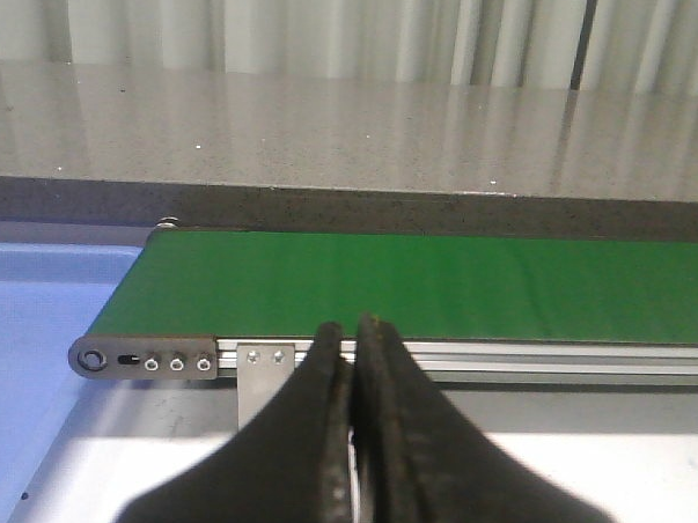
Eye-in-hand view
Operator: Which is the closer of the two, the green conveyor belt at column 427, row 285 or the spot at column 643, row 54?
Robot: green conveyor belt at column 427, row 285
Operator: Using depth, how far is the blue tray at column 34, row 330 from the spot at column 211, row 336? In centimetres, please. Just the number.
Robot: 20.0
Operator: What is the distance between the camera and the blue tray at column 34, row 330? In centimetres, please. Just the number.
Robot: 44.9
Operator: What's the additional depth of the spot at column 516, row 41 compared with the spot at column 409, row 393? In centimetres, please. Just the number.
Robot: 99.0
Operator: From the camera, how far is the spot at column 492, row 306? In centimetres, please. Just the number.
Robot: 37.5
